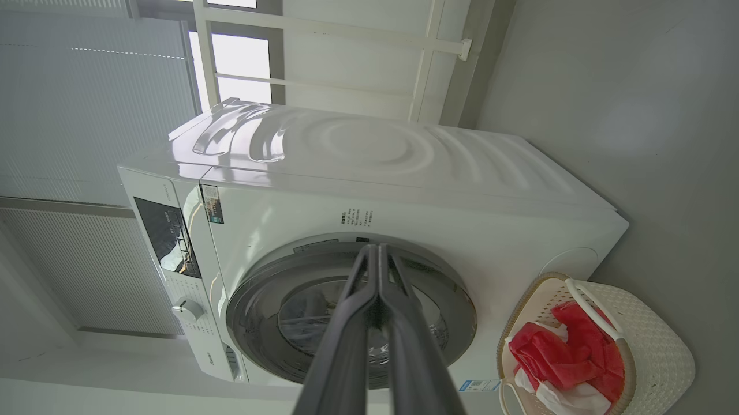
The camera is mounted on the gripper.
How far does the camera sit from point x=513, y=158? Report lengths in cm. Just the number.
61.5
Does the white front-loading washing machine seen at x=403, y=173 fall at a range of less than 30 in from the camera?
yes
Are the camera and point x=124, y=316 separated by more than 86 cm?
yes
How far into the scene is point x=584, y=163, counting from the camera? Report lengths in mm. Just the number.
568
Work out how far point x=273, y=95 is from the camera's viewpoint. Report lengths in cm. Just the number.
121.0
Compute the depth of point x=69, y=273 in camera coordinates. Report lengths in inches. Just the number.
71.2
